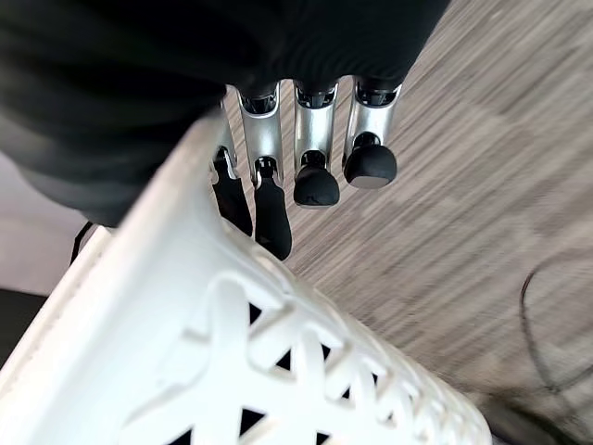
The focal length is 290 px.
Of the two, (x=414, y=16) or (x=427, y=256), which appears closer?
(x=414, y=16)

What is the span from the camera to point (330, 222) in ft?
3.388

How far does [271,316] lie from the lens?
7.2 cm

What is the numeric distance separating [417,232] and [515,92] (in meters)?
0.434

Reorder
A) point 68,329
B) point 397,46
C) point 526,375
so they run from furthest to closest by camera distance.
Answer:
point 526,375, point 397,46, point 68,329

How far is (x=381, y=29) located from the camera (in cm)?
6.7

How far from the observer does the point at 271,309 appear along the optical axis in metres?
0.073

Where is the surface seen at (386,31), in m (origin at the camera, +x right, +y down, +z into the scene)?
(0.024, -0.048, 0.068)

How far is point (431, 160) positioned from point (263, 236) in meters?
0.872

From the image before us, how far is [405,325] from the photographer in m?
0.752

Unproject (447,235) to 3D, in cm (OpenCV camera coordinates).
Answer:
(42.6, -0.3, 75.5)

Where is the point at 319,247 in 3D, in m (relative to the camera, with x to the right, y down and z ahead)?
(0.130, 0.039, 1.028)

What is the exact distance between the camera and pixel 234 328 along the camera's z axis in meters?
0.066

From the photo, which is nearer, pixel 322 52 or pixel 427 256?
pixel 322 52

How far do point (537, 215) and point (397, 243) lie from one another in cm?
31.1

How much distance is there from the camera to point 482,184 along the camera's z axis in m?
0.741

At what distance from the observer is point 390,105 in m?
0.111

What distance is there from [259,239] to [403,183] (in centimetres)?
86.3

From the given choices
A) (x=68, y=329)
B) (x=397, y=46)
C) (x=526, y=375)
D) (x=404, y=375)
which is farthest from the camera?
(x=526, y=375)

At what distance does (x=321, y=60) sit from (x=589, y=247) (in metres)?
0.776

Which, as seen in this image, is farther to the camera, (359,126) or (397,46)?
(359,126)

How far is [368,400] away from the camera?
0.089m
